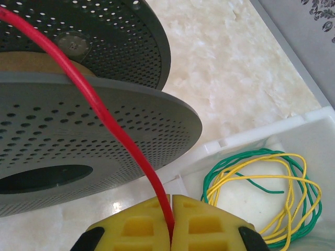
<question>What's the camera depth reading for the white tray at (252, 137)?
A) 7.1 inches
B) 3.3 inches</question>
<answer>A) 7.1 inches</answer>
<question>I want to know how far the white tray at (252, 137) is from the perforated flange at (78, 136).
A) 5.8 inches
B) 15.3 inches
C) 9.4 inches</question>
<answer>A) 5.8 inches</answer>
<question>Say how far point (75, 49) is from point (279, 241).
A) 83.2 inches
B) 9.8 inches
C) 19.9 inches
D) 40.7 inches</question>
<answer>B) 9.8 inches</answer>
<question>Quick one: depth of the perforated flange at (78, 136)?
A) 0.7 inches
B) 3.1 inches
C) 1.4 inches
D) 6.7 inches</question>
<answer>B) 3.1 inches</answer>
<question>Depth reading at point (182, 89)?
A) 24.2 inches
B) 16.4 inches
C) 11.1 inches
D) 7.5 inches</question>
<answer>C) 11.1 inches</answer>
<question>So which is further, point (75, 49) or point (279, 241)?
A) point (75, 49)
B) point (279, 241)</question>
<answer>B) point (279, 241)</answer>
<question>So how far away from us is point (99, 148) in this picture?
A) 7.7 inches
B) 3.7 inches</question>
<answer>B) 3.7 inches</answer>
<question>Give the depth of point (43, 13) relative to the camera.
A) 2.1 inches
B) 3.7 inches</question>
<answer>B) 3.7 inches</answer>
